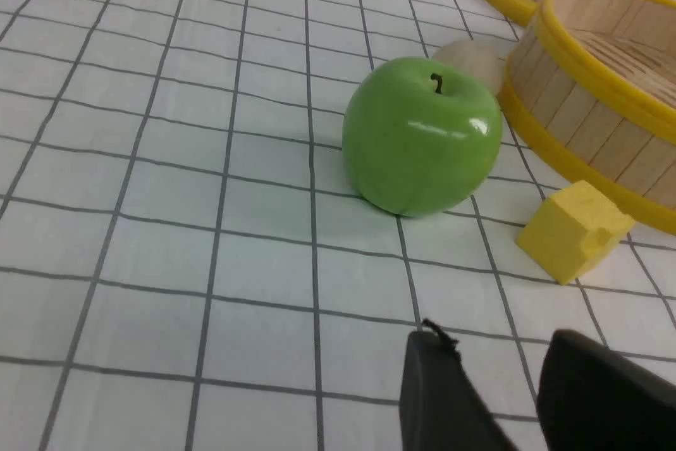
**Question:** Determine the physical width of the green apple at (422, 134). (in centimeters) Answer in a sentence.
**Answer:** Side to side, the width of the green apple at (422, 134) is about 7.7 cm.

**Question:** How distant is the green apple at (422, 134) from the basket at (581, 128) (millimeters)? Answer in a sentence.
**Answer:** The real-world distance between the basket at (581, 128) and the green apple at (422, 134) is approximately 147 mm.

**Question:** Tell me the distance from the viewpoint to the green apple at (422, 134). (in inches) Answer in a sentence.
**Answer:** Along the camera's viewing axis, the green apple at (422, 134) is 10.3 in out.

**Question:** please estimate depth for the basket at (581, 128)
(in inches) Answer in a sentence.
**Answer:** Measured from the camera, the basket at (581, 128) is 13.7 in away.

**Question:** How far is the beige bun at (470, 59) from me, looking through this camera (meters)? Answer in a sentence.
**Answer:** From where the picture was taken, the beige bun at (470, 59) is about 0.420 m away.

